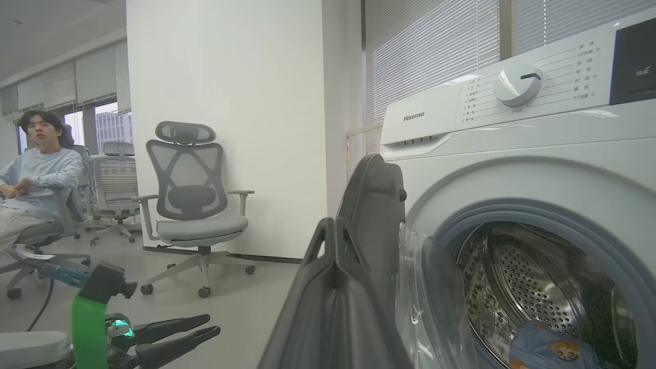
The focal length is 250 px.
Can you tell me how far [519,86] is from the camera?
0.307m

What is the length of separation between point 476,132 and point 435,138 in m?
0.070

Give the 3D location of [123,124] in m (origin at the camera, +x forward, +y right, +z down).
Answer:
(3.218, -2.664, -0.740)

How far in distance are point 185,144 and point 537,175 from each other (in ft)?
6.091

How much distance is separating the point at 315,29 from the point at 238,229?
128.2cm

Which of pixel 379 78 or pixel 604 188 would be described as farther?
pixel 379 78

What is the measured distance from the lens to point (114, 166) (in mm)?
2738

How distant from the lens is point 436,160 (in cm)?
41.6

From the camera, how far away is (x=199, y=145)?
5.672ft

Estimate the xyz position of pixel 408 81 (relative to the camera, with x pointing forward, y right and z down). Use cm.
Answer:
(142.3, 46.0, -56.6)

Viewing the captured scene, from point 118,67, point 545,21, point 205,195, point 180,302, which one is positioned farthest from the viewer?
point 118,67

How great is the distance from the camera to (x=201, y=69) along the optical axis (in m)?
1.780

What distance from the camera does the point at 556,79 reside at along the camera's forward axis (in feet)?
0.930

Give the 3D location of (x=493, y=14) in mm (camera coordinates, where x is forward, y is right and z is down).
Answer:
(1000, 683, -684)

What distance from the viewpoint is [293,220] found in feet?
5.732

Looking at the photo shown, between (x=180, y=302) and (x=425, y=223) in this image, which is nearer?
(x=425, y=223)

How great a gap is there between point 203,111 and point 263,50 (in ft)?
2.057

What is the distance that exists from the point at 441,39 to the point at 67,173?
250.8 centimetres

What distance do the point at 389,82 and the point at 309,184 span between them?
2.646ft

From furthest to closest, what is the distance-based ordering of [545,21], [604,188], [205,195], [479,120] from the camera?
1. [205,195]
2. [545,21]
3. [479,120]
4. [604,188]

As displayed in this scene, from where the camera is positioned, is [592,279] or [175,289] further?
[175,289]

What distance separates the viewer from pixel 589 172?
0.254 m

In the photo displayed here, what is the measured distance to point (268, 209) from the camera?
5.874 ft
